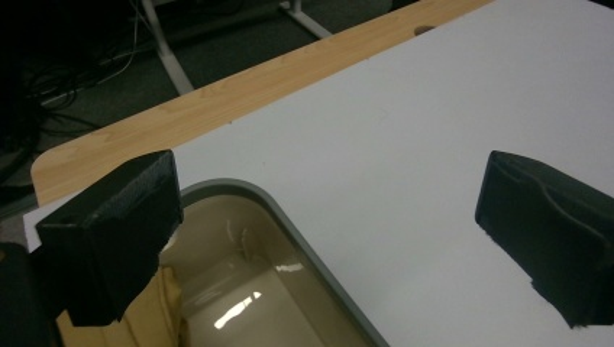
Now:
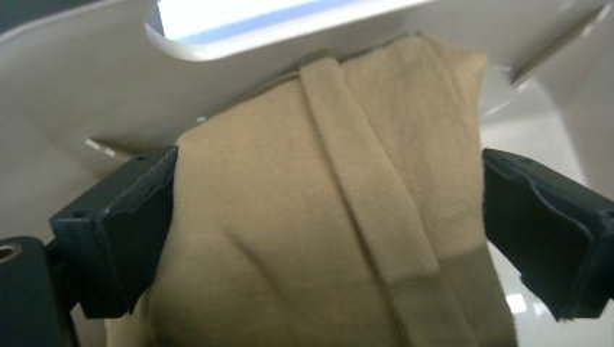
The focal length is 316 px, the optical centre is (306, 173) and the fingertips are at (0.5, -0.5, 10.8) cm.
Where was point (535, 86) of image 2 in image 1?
[258, 257]
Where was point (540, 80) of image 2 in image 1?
[258, 254]
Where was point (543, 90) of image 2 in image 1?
[262, 258]
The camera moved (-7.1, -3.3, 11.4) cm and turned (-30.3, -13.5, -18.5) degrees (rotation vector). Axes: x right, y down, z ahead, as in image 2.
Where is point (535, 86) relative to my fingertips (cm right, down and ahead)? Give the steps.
Same point in image 1: (258, 257)
Lens distortion: small
Without the rotation = (258, 257) rotated by (30.3, 13.5, 18.5) degrees = (337, 81)
Disparity in x = 337 - 535 = -198 px
Pixels from centre = 337 - 306 = 31 px
Depth = (focal length * move right - pixels from centre * move ahead) / disparity = (316 * (-7.1) - 31 * 11.4) / (-198) = (-2243.6 - 353.4) / (-198) = -2597 / (-198) = 13.1 cm
Right of the camera = (x - centre x) * depth / focal length = (535 - 306) * 13.1 / 316 = 9.5 cm
Down from the camera = (y - centre y) * depth / focal length = (86 - 173) * 13.1 / 316 = -3.6 cm
From the fingertips = (right, down, depth) - fingertips = (9.5, -3.6, 13.1) - (0.5, -0.5, 10.8) = (9.0, -3.1, 2.3) cm
Would closing now pinch that exact spot? no
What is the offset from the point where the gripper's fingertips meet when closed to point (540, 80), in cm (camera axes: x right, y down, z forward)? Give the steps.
Same point in image 1: (258, 254)
Lens distortion: small
Without the rotation = (258, 254) rotated by (30.3, 13.5, 18.5) degrees = (338, 78)
Disparity in x = 338 - 540 = -202 px
Pixels from centre = 338 - 306 = 32 px
Depth = (focal length * move right - pixels from centre * move ahead) / disparity = (316 * (-7.1) - 32 * 11.4) / (-202) = (-2243.6 - 364.8) / (-202) = -2608.4 / (-202) = 12.9 cm
Right of the camera ~ 9.7 cm
Down from the camera ~ -3.9 cm
From the fingertips = (right, down, depth) - fingertips = (9.7, -3.9, 12.9) - (0.5, -0.5, 10.8) = (9.2, -3.4, 2.1) cm
Would closing now pinch that exact spot? no
